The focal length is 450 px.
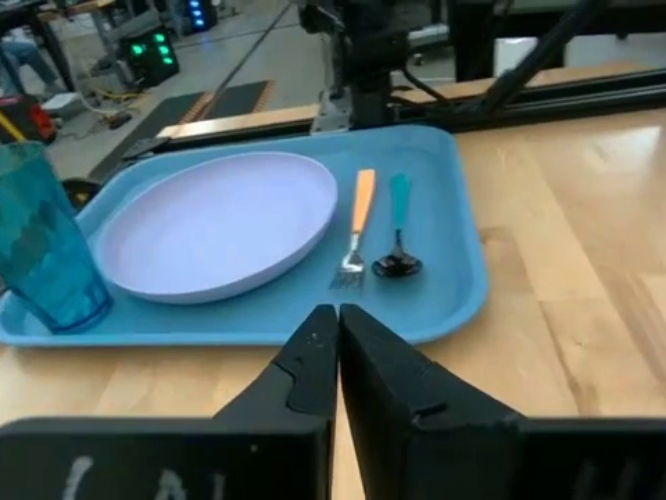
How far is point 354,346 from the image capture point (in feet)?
0.282

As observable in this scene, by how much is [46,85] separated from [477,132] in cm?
482.8

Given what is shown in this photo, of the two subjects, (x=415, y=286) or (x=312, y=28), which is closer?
(x=415, y=286)

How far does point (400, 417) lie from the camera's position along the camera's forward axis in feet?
0.204

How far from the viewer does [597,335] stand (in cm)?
30.8

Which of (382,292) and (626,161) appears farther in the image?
(626,161)

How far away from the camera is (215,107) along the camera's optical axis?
3528mm

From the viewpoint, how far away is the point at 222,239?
17.95 inches

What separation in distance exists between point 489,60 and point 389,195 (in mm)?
497

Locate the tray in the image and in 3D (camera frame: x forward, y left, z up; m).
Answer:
(444,290), at (0.358, -0.086, -0.032)

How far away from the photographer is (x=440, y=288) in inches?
14.20

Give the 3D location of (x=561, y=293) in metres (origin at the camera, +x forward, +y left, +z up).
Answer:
(0.342, -0.166, -0.032)

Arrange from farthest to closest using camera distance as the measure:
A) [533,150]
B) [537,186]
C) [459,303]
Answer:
[533,150]
[537,186]
[459,303]

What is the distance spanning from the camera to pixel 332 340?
0.084 m

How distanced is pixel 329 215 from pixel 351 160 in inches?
6.55

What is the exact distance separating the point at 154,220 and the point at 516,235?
0.370 m

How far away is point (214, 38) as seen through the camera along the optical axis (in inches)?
206.64

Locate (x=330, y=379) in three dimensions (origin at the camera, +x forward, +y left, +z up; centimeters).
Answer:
(6.9, 0.0, -2.0)
